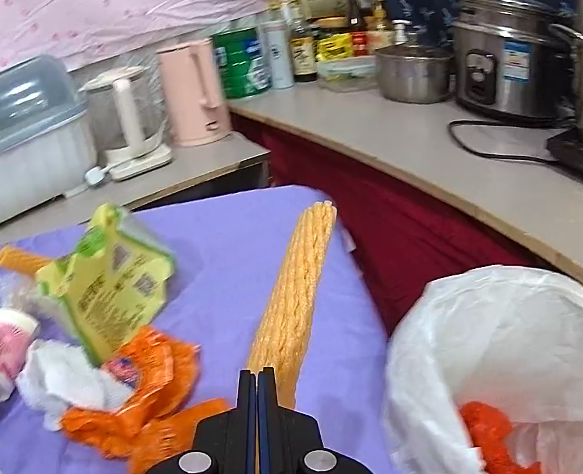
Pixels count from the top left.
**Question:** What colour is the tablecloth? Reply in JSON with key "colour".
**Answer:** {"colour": "purple"}

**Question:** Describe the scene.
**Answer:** A black gripper holds a long, ridged, tan stick-like item over a purple-covered table, with crumpled wrappers and white tissue on the left. A bin lined with a white bag stands on the right. Behind the table, counters hold a pink kettle, a blender-like jug, bottles, a metal pot and a large cooker.

**Question:** Let me know the depth of the spot at (192, 386). (Unit: mm)
**Answer:** about 315 mm

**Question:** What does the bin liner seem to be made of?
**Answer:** Thin plastic

